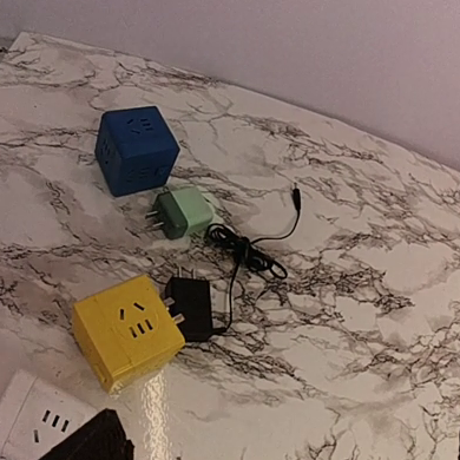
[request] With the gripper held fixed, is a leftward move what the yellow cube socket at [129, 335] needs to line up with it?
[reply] No.
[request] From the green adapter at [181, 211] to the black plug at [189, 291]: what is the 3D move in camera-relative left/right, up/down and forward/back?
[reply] Right 1.7 cm; down 6.7 cm; back 3.8 cm.
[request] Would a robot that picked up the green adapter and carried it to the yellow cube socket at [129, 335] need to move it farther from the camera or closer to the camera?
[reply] Closer.
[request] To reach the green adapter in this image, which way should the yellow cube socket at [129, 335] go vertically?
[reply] Up.
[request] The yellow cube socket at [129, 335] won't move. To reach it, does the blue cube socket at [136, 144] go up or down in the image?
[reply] Down.
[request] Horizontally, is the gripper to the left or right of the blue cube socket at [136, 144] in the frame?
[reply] Right.
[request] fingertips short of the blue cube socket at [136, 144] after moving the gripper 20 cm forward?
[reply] Yes.
